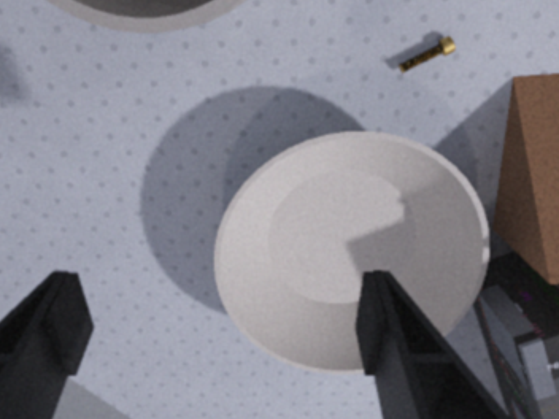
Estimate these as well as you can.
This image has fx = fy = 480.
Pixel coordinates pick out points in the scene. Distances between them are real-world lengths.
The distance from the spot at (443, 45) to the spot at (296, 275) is 108 mm.
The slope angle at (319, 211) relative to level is 0°.
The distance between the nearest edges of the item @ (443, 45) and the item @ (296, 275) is 29 mm.
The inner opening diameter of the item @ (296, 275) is 100 mm.
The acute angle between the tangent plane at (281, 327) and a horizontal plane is 52°.
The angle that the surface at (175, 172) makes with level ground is 0°.
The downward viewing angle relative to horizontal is 69°.
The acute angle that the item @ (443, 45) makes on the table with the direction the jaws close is 26°.
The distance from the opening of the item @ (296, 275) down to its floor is 24 mm.
